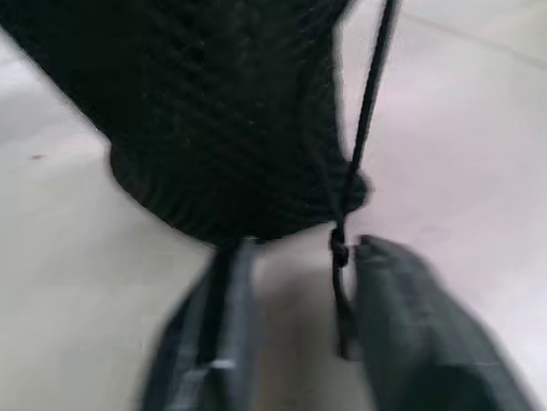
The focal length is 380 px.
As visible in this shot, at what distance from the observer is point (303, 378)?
8.1 centimetres

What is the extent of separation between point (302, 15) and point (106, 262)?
8.5 cm

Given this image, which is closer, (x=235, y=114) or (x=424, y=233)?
(x=235, y=114)

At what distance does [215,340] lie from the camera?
0.201ft

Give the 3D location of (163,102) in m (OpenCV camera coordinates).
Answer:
(-0.024, -0.022, 0.081)

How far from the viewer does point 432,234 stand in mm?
108

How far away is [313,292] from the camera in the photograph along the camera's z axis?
0.321 ft

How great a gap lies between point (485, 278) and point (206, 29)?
0.088 meters

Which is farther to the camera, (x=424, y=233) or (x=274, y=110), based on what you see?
(x=424, y=233)

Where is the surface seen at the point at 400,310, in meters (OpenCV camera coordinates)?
(0.022, 0.018, 0.066)

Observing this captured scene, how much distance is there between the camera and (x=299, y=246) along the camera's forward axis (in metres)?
0.110

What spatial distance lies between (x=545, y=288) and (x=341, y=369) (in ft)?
0.184

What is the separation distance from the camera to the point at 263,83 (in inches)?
3.18

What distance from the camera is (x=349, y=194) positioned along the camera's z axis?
11.2 centimetres

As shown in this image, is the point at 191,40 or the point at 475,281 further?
the point at 475,281

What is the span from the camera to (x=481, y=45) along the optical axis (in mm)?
187

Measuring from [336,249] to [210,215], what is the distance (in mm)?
37

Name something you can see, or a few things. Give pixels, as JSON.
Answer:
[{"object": "thin black drawstring cord", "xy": [367, 102]}]
